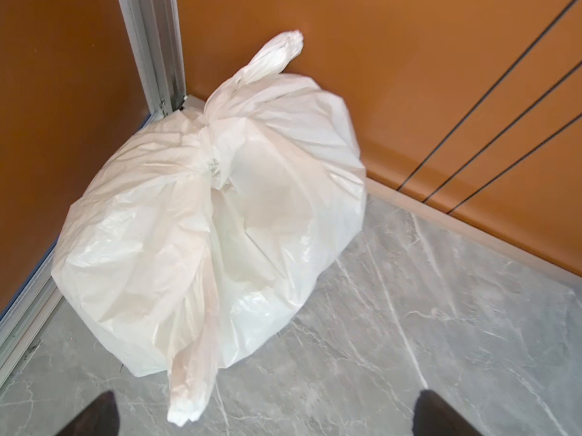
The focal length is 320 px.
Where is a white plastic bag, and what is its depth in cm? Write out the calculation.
Pixel: (218, 243)
Edge pixels: (101, 343), (336, 95)
Span in pixels = sqrt((336 - 101)^2 + (343 - 95)^2) = 342 px
Real span ≈ 26.5 cm
Depth = focal length * real span / span in pixels = 320 * 26.5 / 342 = 24.8 cm
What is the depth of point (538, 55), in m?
0.256
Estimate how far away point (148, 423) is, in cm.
28.1
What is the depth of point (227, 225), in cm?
26.0
